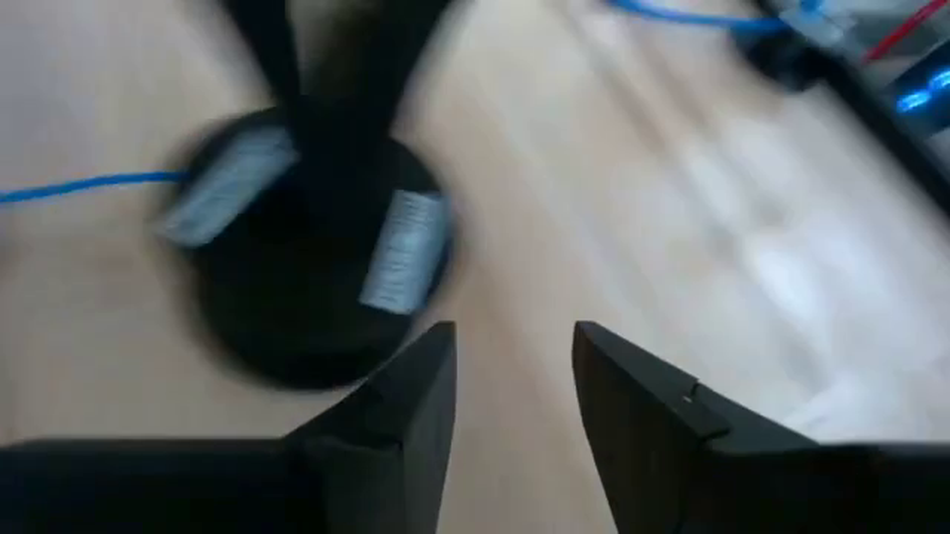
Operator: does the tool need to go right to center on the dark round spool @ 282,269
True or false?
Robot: False
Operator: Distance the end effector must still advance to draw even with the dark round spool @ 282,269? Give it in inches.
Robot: 0.5
